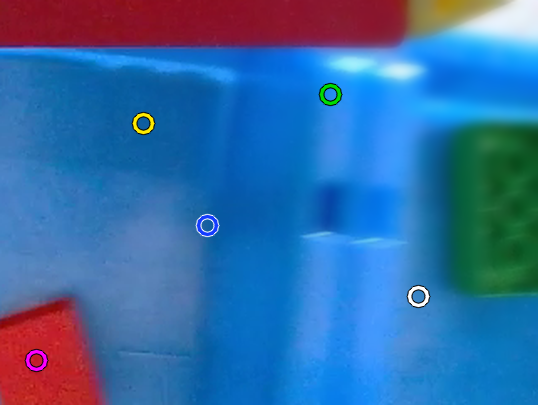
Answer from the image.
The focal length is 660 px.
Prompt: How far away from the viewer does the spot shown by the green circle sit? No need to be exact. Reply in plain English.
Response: It's roughly 0.14 m from the lens.

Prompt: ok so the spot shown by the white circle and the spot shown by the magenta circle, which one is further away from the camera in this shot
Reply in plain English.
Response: The spot shown by the white circle, it's more distant.

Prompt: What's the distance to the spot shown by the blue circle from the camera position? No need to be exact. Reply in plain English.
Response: About 0.24 m.

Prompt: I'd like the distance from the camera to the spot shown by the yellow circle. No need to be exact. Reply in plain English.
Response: Around 0.24 m.

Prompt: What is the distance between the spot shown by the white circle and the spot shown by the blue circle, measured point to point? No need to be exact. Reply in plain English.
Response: My estimate is 0.09 m.

